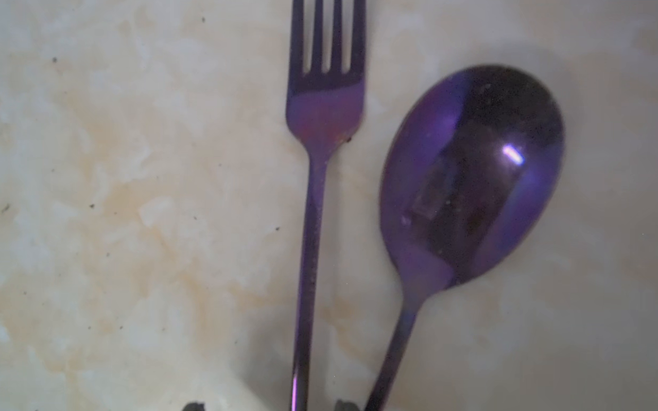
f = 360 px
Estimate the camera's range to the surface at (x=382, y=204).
Depth: 101 millimetres.
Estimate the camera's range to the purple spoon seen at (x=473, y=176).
Depth: 93 millimetres.
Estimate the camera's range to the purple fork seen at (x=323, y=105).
Depth: 107 millimetres.
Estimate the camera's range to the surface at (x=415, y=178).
Depth: 97 millimetres.
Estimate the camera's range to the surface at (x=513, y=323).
Depth: 103 millimetres.
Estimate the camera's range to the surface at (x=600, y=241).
Depth: 103 millimetres.
